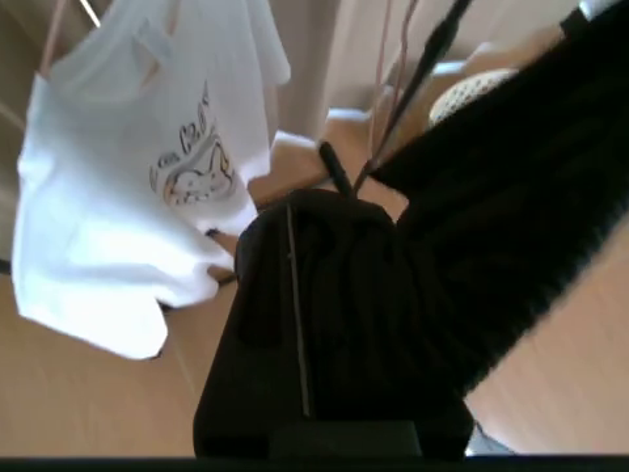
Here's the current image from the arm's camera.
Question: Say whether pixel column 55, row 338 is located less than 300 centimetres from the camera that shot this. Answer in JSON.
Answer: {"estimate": true}

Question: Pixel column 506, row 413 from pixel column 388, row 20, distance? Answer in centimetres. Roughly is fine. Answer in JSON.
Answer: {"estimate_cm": 112}

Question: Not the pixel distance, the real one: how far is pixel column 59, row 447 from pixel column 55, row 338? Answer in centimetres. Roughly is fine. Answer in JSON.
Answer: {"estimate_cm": 31}

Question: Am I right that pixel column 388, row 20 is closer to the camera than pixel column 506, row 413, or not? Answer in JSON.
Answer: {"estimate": true}

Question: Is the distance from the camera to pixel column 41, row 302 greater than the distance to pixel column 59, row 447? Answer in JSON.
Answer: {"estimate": false}

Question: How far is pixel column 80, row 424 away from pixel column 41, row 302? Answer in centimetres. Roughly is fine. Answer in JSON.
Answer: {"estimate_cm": 112}

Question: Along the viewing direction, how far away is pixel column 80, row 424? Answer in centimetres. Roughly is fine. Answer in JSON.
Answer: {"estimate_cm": 121}

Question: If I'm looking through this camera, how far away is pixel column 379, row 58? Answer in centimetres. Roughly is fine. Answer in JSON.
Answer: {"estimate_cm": 119}

